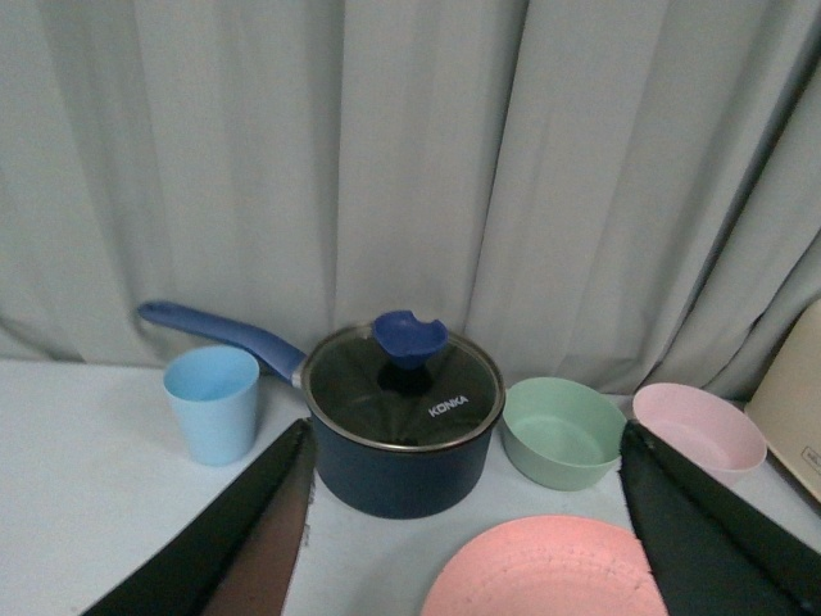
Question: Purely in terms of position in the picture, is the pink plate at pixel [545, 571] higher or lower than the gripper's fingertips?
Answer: lower

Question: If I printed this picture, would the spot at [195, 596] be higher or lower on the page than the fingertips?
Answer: lower

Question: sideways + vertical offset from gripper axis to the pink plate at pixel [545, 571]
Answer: 90 millimeters right / 276 millimeters down

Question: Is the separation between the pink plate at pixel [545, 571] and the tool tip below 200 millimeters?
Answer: nope

